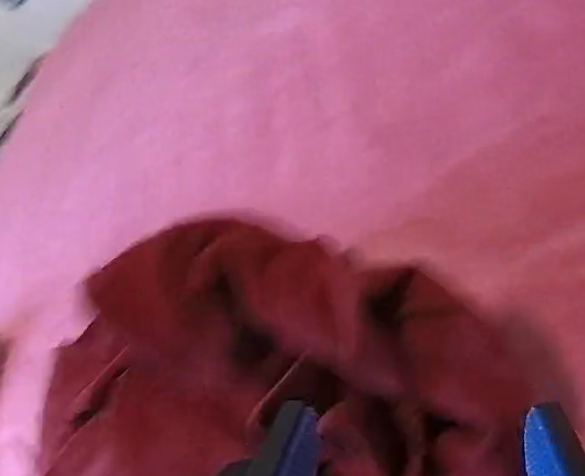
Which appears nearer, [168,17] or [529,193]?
[529,193]

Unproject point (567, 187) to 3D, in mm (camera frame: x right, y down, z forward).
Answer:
(113, -22, 210)

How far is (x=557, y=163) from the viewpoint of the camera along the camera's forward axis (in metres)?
0.219

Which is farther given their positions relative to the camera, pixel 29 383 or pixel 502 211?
pixel 29 383

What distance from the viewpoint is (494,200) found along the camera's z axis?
23.1 centimetres

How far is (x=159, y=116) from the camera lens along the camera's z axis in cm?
51.9

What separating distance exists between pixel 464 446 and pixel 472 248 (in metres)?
0.097

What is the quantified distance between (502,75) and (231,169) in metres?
0.192

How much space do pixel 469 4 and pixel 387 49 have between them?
0.061m

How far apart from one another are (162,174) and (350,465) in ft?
1.086

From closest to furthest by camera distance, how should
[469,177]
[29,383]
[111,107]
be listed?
[469,177] < [29,383] < [111,107]

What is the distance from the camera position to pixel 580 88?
9.05 inches

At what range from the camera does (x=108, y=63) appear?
0.797 m

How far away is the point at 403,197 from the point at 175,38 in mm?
477

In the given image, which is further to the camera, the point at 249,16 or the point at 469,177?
the point at 249,16

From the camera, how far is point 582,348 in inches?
6.84

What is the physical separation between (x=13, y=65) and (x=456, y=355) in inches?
91.86

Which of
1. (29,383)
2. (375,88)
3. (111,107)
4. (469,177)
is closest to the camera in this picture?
(469,177)

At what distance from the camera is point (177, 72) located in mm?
555

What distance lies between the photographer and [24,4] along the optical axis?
1833 millimetres

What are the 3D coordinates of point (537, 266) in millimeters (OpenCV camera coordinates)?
(95, 11, 202)

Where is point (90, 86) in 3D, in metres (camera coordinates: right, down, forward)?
(-0.318, -0.229, 0.796)

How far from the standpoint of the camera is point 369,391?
0.566 feet
